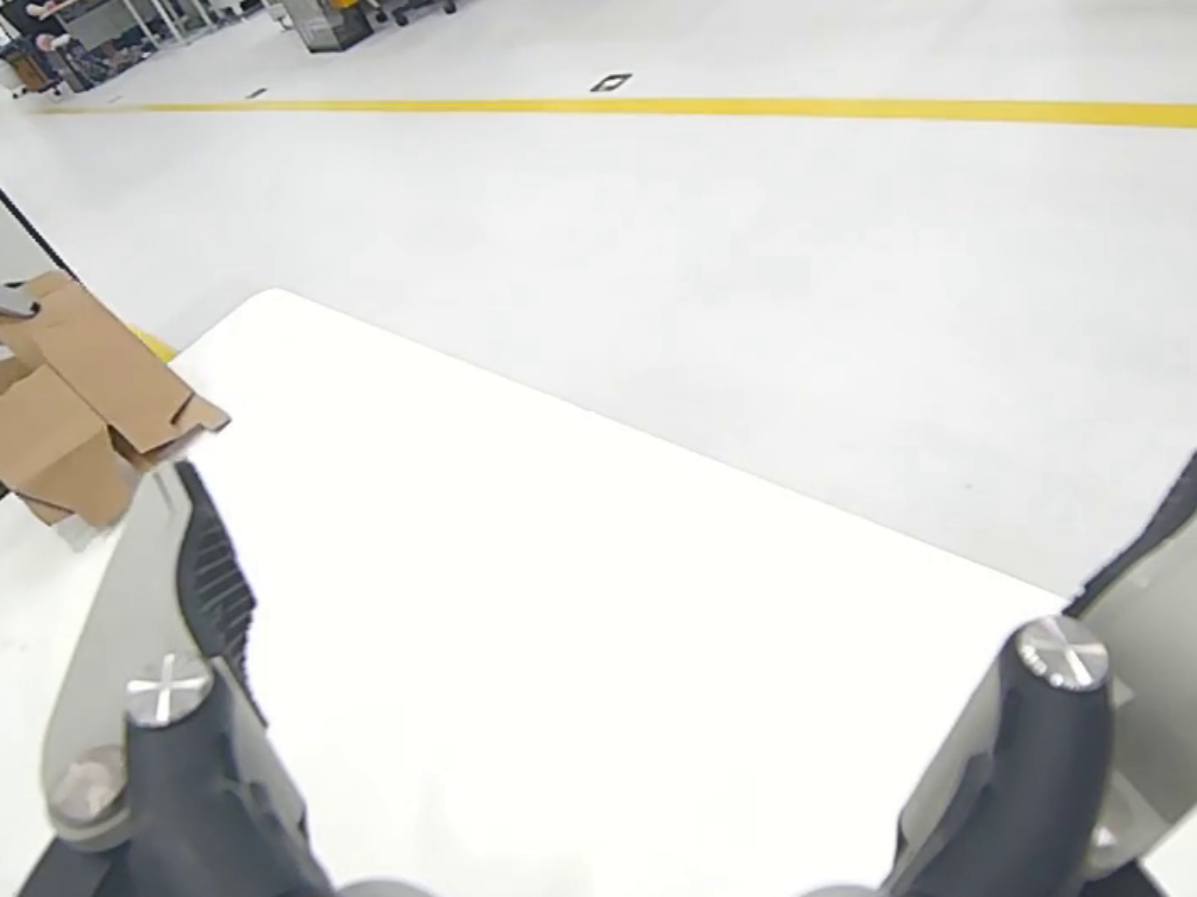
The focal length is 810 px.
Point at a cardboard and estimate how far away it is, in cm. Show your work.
Position in the image: (85, 410)
Opposite edges: (9, 485), (140, 338)
Apparent size = √((140 − 9)² + (485 − 338)²) = 197 px
True size ≈ 15.7 cm
Distance = focal length × true size / apparent size = 810 × 15.7 / 197 = 64.6 cm
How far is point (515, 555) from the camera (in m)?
0.455
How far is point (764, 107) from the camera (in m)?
2.188
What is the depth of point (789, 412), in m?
1.353
